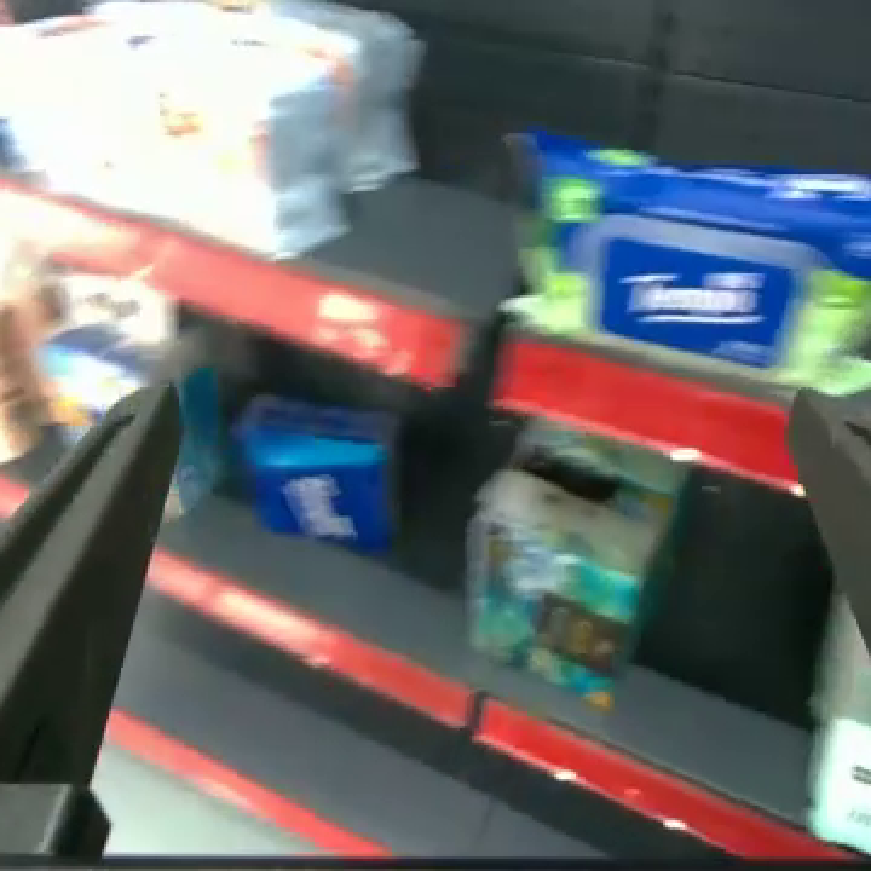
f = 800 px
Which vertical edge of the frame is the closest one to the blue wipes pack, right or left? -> right
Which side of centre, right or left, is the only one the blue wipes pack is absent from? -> left
